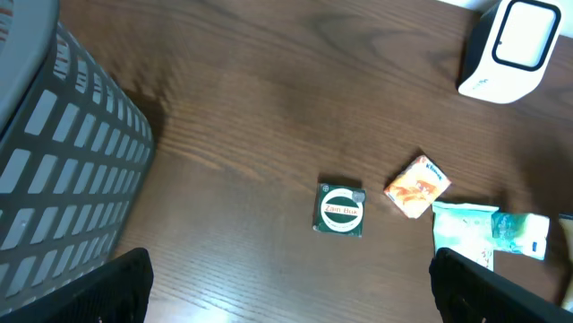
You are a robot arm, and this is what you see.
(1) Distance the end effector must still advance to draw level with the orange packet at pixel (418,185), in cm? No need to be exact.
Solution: 27
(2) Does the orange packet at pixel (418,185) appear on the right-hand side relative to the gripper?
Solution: Yes.
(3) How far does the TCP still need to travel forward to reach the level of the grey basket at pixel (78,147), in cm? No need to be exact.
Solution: 13
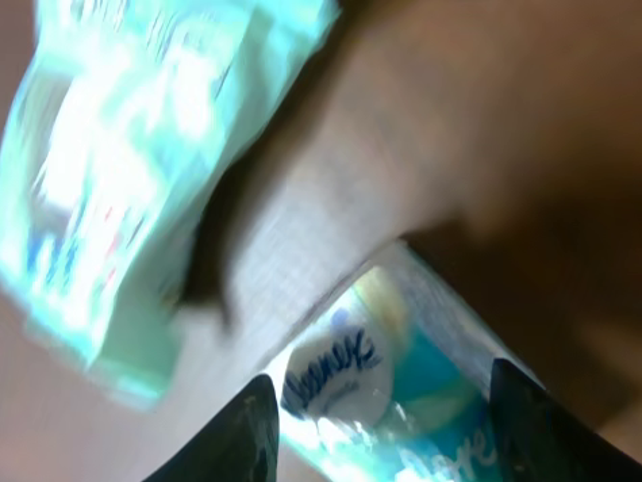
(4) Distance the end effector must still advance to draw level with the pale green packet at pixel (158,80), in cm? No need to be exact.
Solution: 2
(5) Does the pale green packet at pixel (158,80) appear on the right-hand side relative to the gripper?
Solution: No.
